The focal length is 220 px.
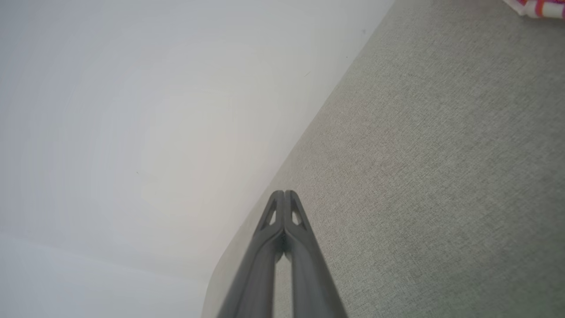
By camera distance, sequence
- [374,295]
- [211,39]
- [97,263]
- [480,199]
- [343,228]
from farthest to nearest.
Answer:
[97,263] > [211,39] > [343,228] > [374,295] > [480,199]

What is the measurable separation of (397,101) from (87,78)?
607 millimetres

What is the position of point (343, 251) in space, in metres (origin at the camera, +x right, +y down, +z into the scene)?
(0.057, 0.085, 0.200)

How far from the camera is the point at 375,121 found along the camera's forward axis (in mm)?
231

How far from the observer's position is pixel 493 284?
107 millimetres

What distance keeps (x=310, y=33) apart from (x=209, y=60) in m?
0.234

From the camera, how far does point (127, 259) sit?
83.5cm

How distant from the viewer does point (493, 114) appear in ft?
0.442

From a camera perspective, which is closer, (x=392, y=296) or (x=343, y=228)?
(x=392, y=296)

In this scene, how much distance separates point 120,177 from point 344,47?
2.307 ft

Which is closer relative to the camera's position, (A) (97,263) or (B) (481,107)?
(B) (481,107)

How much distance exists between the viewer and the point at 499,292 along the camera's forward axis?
10.3 cm

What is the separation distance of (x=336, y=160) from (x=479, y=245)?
0.160 meters

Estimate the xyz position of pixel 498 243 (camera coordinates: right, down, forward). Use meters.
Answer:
(0.115, 0.045, 0.111)

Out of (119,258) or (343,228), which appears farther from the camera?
(119,258)

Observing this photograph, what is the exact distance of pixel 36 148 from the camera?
0.522 metres

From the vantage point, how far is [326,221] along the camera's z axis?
9.22 inches

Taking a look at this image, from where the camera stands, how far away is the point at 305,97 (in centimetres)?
57.9

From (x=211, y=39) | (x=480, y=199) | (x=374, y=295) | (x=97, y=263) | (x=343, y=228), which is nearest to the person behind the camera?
(x=480, y=199)

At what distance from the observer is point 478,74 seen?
0.154 m

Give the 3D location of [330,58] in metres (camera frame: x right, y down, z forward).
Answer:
(0.122, -0.251, 0.542)

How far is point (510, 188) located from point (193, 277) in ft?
3.739

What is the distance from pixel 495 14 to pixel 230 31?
1.386ft
